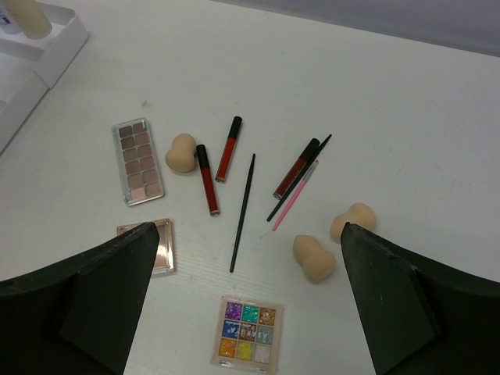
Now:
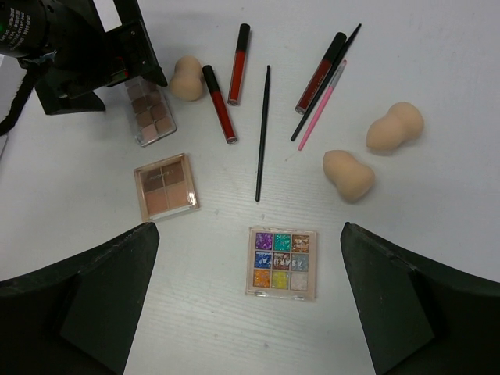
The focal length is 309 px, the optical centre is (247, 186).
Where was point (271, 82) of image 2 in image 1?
[255, 168]
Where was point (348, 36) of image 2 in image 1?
[320, 142]
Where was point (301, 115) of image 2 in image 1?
[277, 200]
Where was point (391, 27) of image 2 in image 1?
[354, 141]
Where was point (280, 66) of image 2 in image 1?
[264, 156]
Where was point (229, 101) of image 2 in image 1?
[216, 179]
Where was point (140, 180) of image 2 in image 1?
hidden
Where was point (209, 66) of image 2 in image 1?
[203, 146]
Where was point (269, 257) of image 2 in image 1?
[237, 327]
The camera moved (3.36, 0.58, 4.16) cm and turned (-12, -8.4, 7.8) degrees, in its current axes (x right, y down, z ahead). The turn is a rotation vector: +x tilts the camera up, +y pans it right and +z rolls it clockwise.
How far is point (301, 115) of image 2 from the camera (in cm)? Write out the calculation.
Match in image 1: (277, 200)
Lens distortion: small
Without the rotation = (277, 200) rotated by (12, 8.4, -7.8) degrees = (322, 127)
Parallax in x = 322 - 301 = 21 px
Pixels from centre = 322 - 247 = 75 px
Depth = (focal length · move right - pixels from centre · move ahead) / parallax = (309 · 3.36 - 75 · 4.16) / 21 = (1038.24 - 312) / 21 = 726.24 / 21 = 34.6 cm
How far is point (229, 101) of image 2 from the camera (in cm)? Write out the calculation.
Match in image 1: (216, 179)
Lens distortion: small
Without the rotation = (216, 179) rotated by (12, 8.4, -7.8) degrees = (256, 115)
Parallax in x = 256 - 229 = 27 px
Pixels from centre = 256 - 247 = 9 px
Depth = (focal length · move right - pixels from centre · move ahead) / parallax = (309 · 3.36 - 9 · 4.16) / 27 = (1038.24 - 37.44) / 27 = 1000.8 / 27 = 37.1 cm
